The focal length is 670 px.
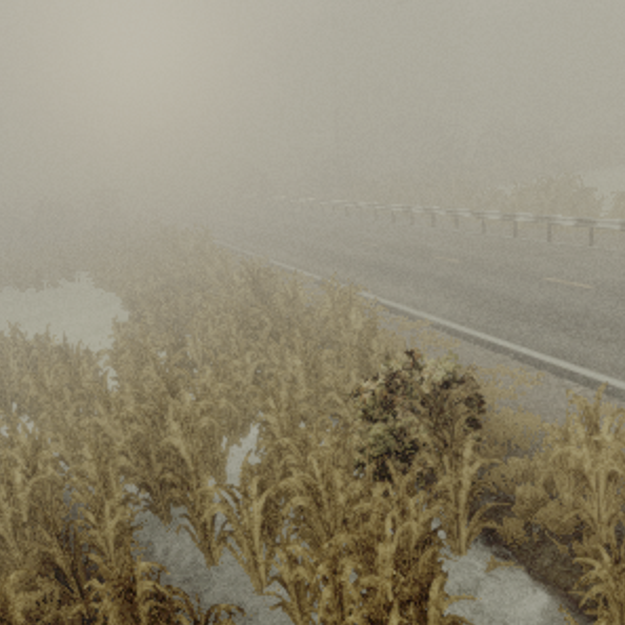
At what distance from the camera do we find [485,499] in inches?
352

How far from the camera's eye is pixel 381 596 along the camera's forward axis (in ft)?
16.4

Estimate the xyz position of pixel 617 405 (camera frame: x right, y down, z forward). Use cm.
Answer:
(493, 155, 1087)

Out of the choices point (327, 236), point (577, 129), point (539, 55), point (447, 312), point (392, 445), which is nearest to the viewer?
point (392, 445)

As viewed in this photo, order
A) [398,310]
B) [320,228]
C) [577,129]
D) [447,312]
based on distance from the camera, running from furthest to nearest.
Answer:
[577,129], [320,228], [398,310], [447,312]

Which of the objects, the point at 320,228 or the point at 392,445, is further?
the point at 320,228

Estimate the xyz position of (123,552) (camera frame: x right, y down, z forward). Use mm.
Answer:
(-2476, 3141, 8351)

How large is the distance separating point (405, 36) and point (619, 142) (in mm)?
23557

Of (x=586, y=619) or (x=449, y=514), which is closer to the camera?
(x=586, y=619)

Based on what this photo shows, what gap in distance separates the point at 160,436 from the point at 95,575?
2.52m

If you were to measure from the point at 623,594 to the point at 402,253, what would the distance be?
20.0 metres

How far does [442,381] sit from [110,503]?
4.72m

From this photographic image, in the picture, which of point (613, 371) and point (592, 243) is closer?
point (613, 371)

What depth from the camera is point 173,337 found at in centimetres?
1660

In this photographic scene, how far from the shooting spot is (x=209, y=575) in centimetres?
844

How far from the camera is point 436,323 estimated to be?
655 inches

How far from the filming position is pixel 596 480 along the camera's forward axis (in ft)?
23.7

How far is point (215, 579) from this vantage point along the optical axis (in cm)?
833
